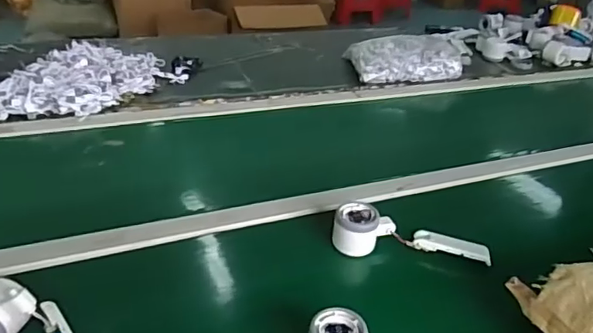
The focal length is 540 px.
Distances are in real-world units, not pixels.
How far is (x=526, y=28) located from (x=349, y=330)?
132.0 centimetres

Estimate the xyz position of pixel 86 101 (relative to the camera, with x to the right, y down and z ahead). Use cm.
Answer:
(-37.5, -11.9, 97.5)

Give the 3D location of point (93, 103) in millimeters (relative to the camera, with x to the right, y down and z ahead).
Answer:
(-364, -115, 980)

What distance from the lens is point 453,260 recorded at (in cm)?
71.5

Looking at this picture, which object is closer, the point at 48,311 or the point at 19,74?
the point at 48,311

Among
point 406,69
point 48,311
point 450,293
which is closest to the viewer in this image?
point 48,311

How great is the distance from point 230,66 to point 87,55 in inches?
11.83

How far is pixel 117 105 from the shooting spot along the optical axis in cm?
101.3

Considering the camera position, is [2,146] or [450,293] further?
[2,146]

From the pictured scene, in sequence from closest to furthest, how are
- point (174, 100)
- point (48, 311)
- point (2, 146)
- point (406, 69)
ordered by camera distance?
point (48, 311)
point (2, 146)
point (174, 100)
point (406, 69)

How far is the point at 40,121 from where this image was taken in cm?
94.7

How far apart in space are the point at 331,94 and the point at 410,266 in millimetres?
517

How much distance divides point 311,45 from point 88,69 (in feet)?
1.89

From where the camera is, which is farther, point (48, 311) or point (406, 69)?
point (406, 69)

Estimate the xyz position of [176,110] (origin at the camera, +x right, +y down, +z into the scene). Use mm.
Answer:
(-229, -111, 1041)

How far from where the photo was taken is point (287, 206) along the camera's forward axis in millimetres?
777

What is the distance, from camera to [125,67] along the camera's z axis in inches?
43.05

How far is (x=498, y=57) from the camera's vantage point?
4.679 feet

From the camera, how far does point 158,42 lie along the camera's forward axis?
1.35 metres

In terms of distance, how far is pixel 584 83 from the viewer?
4.764 feet

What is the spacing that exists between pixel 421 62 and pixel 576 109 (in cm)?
60.9

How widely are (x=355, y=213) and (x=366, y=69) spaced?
1.854 ft

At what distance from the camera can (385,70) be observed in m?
1.21
